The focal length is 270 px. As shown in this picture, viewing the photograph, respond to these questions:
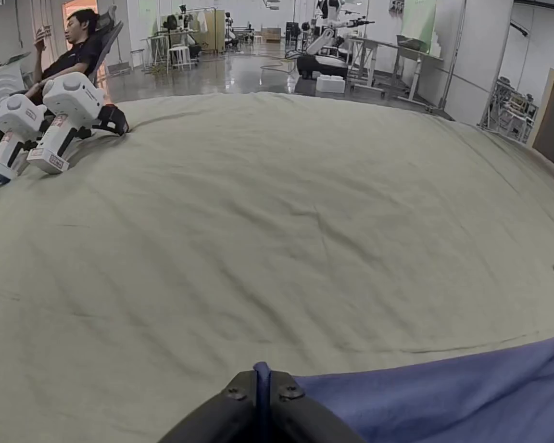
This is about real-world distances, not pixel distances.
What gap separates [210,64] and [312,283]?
5.586 m

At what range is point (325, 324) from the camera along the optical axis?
20.2cm

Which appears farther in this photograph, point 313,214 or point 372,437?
point 313,214

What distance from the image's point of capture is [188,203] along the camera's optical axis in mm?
320

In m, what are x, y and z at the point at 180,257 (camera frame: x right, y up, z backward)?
(-0.092, -0.033, -0.249)

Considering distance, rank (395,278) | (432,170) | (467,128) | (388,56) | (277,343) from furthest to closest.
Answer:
1. (388,56)
2. (467,128)
3. (432,170)
4. (395,278)
5. (277,343)

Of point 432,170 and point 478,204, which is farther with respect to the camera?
point 432,170

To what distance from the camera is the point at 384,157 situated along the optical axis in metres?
0.467

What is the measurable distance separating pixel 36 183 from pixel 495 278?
28.76 inches

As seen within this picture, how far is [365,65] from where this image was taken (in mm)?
3821

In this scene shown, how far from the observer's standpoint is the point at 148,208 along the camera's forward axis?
1.013 feet

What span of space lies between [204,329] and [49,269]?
0.643ft

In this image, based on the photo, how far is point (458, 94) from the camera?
2.495 metres

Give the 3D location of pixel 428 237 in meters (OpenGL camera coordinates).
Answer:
(0.182, -0.015, -0.296)

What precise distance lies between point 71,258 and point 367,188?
382 millimetres

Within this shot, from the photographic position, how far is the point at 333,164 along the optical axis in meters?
0.420

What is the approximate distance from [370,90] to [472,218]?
369.0 cm

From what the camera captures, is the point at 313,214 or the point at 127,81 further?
the point at 127,81

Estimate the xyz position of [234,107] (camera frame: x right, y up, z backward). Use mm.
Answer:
(-104, 295, -658)

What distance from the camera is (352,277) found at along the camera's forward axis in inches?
9.57

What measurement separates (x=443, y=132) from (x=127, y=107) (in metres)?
0.929

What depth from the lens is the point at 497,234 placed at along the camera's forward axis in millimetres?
320

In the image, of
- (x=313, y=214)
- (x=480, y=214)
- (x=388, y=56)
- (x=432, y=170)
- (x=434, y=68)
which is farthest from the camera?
(x=388, y=56)
